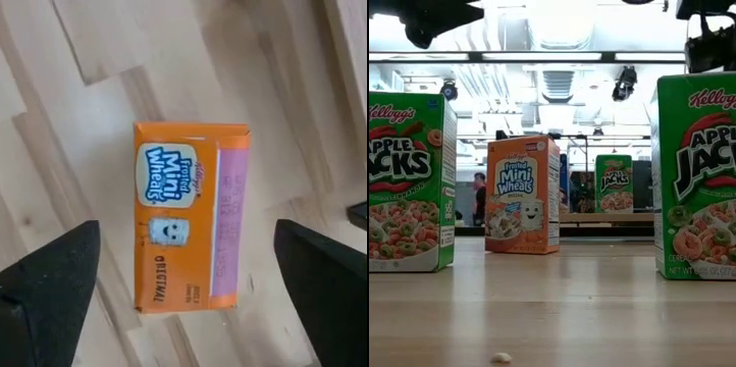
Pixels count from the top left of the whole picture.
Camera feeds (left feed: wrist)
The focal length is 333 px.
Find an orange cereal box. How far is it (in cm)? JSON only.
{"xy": [191, 218], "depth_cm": 11.6}
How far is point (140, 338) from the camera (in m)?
0.26
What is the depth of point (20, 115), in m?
0.23
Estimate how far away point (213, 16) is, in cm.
22.2
